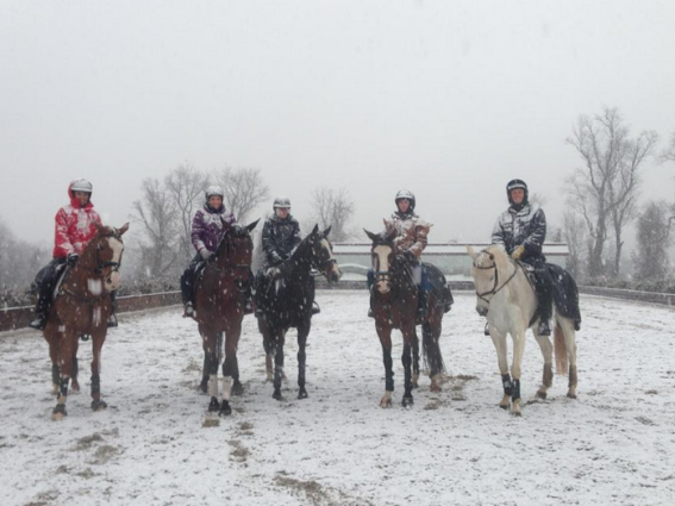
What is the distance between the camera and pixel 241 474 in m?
4.63

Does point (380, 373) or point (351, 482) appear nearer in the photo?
point (351, 482)

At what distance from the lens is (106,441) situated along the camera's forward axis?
548 cm

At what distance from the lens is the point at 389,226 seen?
725 centimetres

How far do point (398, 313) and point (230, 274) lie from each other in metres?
2.43

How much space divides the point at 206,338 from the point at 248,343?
685 centimetres

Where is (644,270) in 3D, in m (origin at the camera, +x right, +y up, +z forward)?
(28.54, -1.69, 47.10)

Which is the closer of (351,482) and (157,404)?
(351,482)

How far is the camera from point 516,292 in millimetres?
6863

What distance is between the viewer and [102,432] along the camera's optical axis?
18.8 ft

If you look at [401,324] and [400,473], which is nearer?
[400,473]

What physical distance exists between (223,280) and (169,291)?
2103cm

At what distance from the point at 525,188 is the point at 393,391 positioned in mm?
3600

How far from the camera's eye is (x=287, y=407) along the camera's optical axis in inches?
274

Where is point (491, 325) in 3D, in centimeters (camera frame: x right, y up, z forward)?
(214, -102, 701)

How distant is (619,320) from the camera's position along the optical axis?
17.3 m

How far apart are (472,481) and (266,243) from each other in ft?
15.2

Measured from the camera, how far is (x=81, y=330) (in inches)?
257

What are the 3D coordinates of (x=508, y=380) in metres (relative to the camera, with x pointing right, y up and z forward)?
(2.32, -1.73, 6.80)

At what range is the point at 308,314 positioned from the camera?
25.0 feet

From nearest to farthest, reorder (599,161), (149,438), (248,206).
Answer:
1. (149,438)
2. (599,161)
3. (248,206)

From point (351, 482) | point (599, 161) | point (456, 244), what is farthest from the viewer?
point (599, 161)

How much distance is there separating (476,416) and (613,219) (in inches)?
1966
